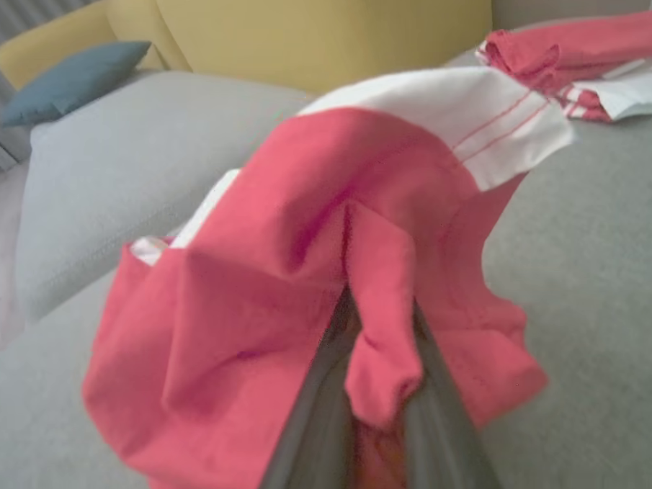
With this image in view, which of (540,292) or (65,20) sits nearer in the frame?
(540,292)

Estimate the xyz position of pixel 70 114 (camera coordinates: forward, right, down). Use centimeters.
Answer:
(125.3, -82.8, -42.4)

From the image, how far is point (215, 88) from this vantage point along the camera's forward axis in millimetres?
849

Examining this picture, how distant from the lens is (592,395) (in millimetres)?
121

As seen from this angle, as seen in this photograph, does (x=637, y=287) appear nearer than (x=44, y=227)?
Yes

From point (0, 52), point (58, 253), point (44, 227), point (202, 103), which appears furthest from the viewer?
point (0, 52)

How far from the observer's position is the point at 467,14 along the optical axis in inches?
22.87

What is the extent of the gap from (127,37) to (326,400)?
8.063 feet

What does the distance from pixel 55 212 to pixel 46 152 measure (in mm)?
500

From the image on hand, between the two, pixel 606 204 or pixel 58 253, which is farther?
pixel 58 253

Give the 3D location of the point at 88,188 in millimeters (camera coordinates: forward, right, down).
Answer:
(580, -358, -85)

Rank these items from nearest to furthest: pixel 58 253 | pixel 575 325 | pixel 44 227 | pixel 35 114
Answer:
pixel 575 325 < pixel 58 253 < pixel 44 227 < pixel 35 114

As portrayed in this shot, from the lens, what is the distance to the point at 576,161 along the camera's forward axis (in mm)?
211

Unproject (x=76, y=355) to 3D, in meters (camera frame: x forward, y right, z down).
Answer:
(0.256, -0.169, 0.076)

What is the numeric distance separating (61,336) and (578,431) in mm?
338

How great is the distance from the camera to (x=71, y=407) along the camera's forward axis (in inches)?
8.53

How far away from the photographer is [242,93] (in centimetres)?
73.4

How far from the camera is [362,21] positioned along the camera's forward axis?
522 mm

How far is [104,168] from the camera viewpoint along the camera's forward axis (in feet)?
2.009

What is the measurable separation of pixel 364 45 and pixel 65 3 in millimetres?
3361

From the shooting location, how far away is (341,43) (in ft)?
1.866

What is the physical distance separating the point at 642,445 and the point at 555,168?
16.8 cm

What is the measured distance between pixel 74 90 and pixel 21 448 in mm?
1465
